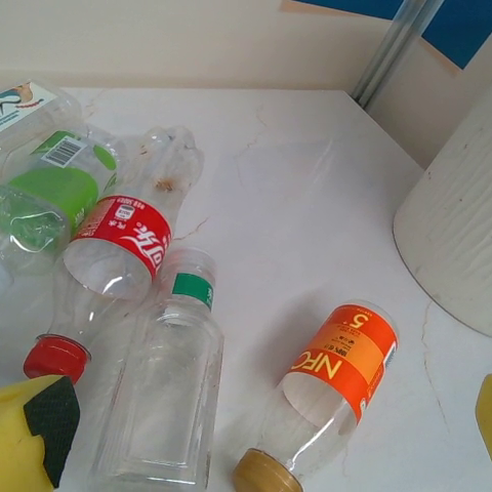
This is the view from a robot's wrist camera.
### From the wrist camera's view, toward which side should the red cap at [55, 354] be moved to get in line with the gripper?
right

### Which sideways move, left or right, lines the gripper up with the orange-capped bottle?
right

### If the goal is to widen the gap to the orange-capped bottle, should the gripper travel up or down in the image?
up

